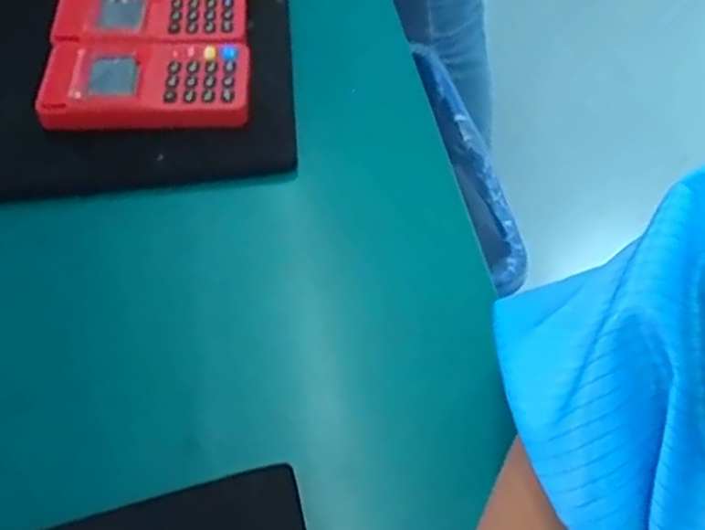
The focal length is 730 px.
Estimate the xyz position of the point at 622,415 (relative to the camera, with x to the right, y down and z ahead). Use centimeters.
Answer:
(8.5, 4.7, 23.0)

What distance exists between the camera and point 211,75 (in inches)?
17.44

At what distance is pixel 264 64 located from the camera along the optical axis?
0.487 m

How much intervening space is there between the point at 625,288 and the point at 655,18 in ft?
6.832

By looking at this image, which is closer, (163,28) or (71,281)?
(71,281)

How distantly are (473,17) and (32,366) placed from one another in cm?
80.3

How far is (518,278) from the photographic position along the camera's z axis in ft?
1.913

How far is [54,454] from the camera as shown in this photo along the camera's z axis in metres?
0.384

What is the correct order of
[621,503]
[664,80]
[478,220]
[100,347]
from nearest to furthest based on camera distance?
[621,503] → [100,347] → [478,220] → [664,80]

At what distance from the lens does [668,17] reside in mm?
2028

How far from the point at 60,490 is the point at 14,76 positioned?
250 millimetres

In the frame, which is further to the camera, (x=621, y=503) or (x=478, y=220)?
(x=478, y=220)

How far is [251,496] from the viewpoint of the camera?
30.7 centimetres

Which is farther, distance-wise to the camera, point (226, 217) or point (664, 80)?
point (664, 80)

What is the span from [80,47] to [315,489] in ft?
1.015

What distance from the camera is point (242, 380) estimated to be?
45.7 centimetres

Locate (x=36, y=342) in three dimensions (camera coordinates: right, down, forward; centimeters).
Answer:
(-17.5, 4.3, 40.6)

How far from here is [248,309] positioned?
0.467 meters

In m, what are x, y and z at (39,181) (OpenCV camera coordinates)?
(-0.186, -0.050, 0.434)

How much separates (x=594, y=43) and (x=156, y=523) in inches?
82.28

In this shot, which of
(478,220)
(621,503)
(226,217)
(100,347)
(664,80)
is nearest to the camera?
(621,503)

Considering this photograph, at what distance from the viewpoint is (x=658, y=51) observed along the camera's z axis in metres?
2.059

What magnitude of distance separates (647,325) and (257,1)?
0.390 metres
